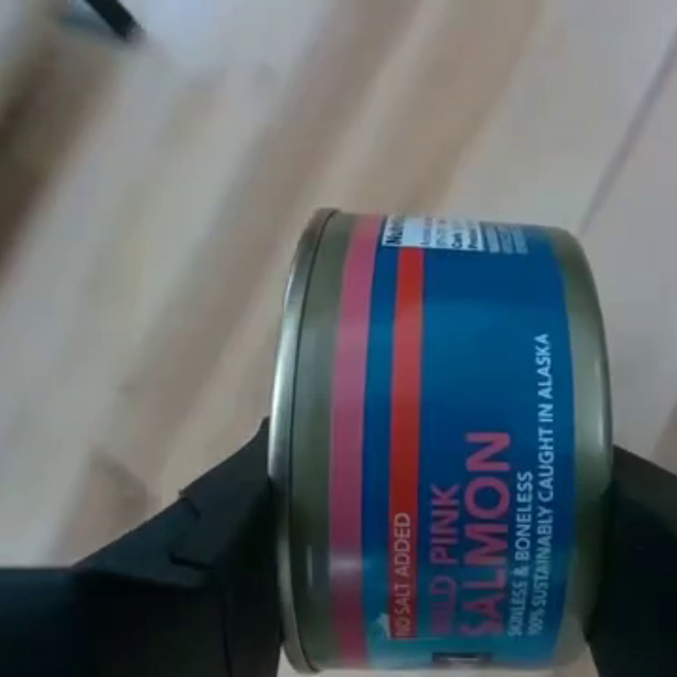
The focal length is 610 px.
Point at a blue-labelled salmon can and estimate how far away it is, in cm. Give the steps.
Location: (442, 452)
Edges: (269, 441), (610, 441)
Span in pixels = 610 - 269 = 341 px
Physical span ~ 4.5 cm
Depth = focal length * physical span / span in pixels = 610 * 4.5 / 341 = 8.0 cm
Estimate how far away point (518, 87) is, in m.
0.19
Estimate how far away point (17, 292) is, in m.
0.25
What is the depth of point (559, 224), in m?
0.18
